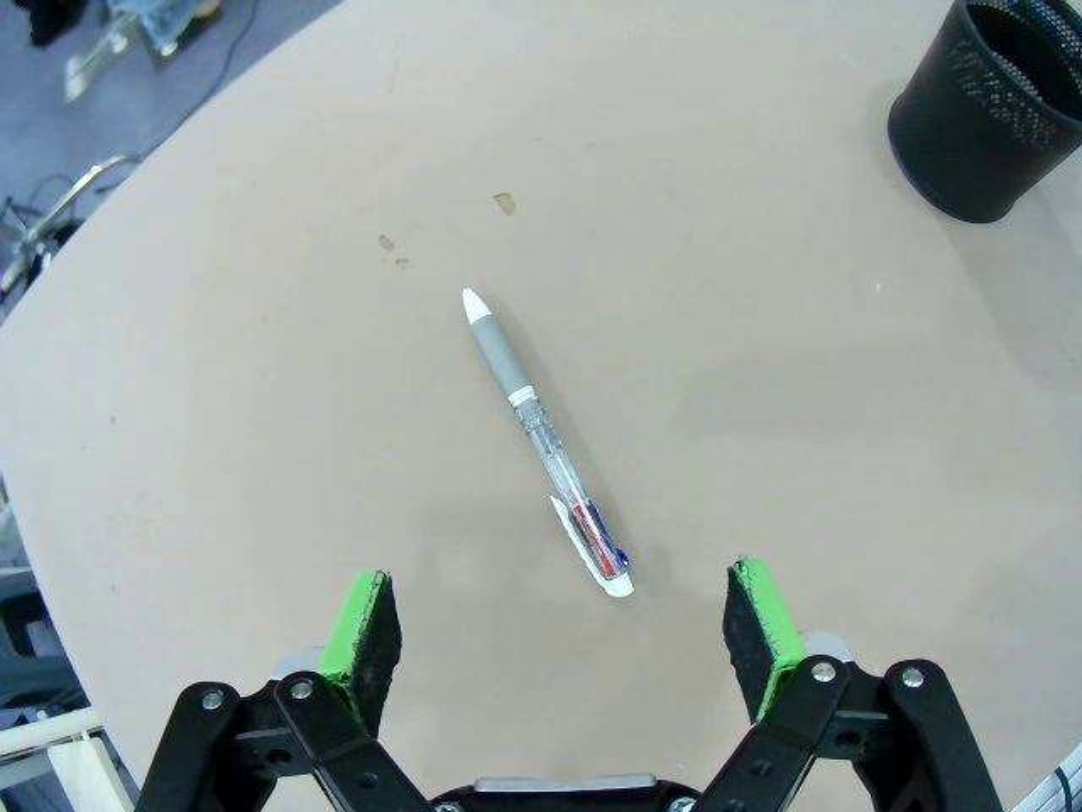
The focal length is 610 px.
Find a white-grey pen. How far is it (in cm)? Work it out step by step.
Position in the image: (538, 444)
Edge pixels: (461, 296), (625, 596)
Size in pixels = √((625 − 461)² + (596 − 296)²) = 342 px
True size ≈ 13.9 cm
Distance = focal length × true size / size in pixels = 610 × 13.9 / 342 = 24.8 cm
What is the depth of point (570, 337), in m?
0.253
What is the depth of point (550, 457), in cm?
24.1
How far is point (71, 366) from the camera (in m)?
0.294
